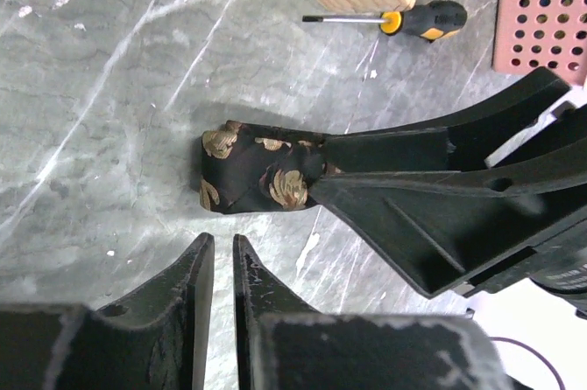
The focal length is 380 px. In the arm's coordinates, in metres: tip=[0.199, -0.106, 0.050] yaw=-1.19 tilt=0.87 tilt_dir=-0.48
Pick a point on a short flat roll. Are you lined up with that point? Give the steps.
Short flat roll: pixel (253, 168)
Going straight down, the gripper lands at: (162, 207)
Offset right in the picture ~ 0.029 m
Offset up in the picture ~ 0.022 m
Picture right, in the arm's axes = (cos(yaw), sin(yaw)) = (cos(-1.19), sin(-1.19)) = (0.372, -0.928)
Picture up, in the arm's axes = (-sin(yaw), cos(yaw)) = (0.928, 0.372)
Move = offset right * picture right + offset up * picture up = 0.029 * (0.372, -0.928) + 0.022 * (0.928, 0.372) = (0.031, -0.019) m
New position = tip + move = (0.199, -0.106) + (0.031, -0.019) = (0.230, -0.125) m
Distance to move = sqrt(0.031**2 + (-0.019)**2) = 0.036 m
Lined up (within 0.02 m)? 0.036 >= 0.02, so no
